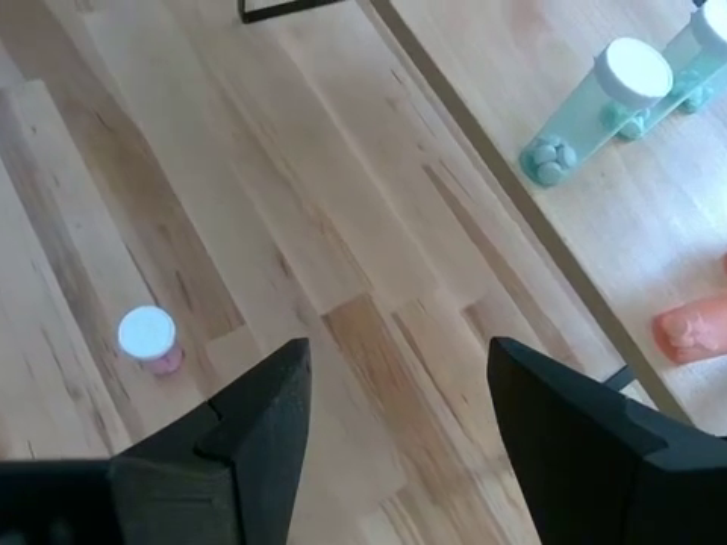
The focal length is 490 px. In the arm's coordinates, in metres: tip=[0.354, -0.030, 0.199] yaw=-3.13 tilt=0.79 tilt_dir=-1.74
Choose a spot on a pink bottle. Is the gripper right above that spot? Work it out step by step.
Pink bottle: pixel (150, 336)
Spot straight below the gripper: (316, 439)
Error right in the picture ≈ -0.090 m
Error up in the picture ≈ 0.041 m
Picture right, in the arm's axes = (cos(yaw), sin(yaw)) = (cos(-3.13), sin(-3.13)) = (-1.000, -0.012)
Picture up, in the arm's axes = (-sin(yaw), cos(yaw)) = (0.012, -1.000)
Move = error right · picture right + error up · picture up = -0.090 · (-1.000, -0.012) + 0.041 · (0.012, -1.000) = (0.090, -0.040) m
Goal = tip + move = (0.354, -0.030) + (0.090, -0.040) = (0.444, -0.070) m
Length of the move = √(0.090² + (-0.040)²) = 0.098 m
Lined up (within 0.02 m)? 0.098 ≥ 0.02, so no
